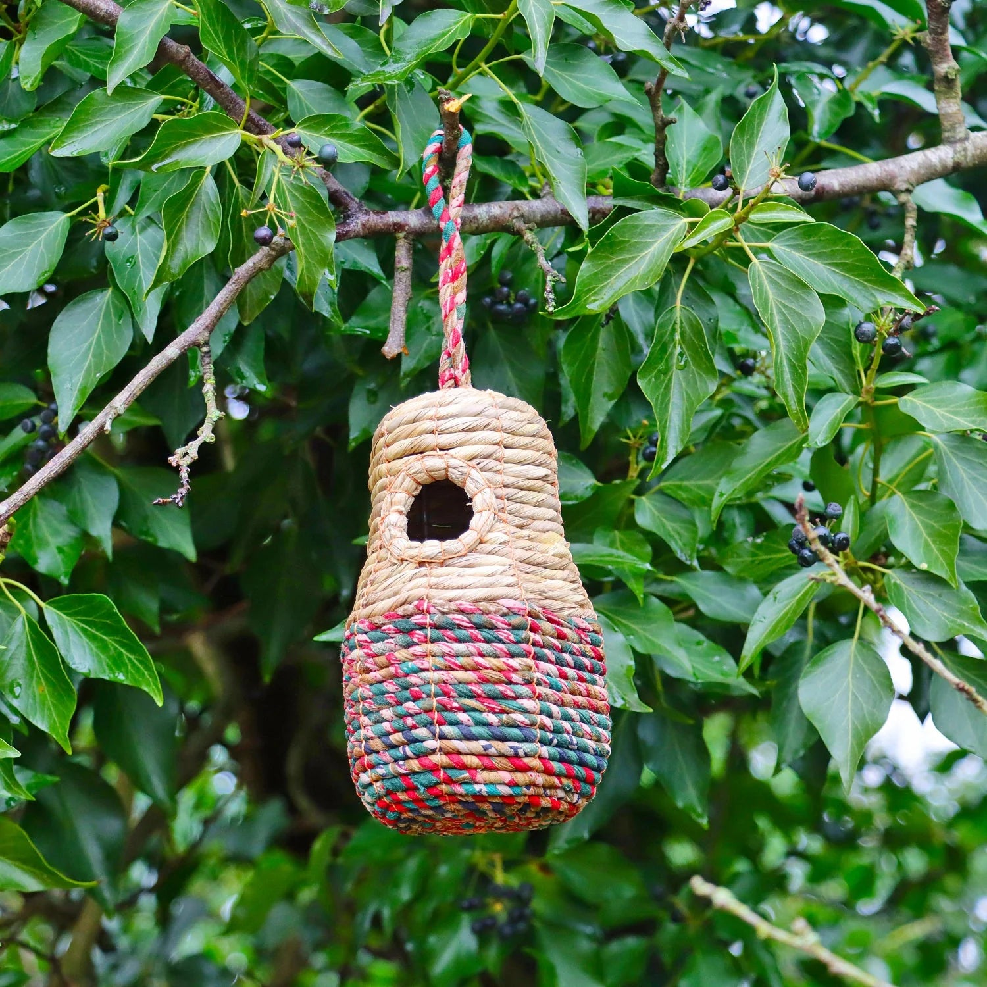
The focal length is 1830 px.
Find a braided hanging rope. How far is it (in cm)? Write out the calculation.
Position in the image: (449, 254)
Edges: (441, 131), (455, 386)
Size in pixels = sqrt((455 - 441)^2 + (386 - 131)^2) = 255 px
Real size: about 9.7 cm
Distance = focal length * real size / size in pixels = 1830 * 9.7 / 255 = 69.6 cm
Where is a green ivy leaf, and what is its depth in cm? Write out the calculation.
Position in the image: (787, 329)
Edges: (777, 264), (803, 430)
Size in pixels = sqrt((803 - 777)^2 + (430 - 264)^2) = 168 px
Real size: about 6.6 cm
Distance = focal length * real size / size in pixels = 1830 * 6.6 / 168 = 71.9 cm
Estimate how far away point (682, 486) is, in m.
0.862
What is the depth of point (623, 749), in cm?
92.7
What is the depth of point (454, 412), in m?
0.667
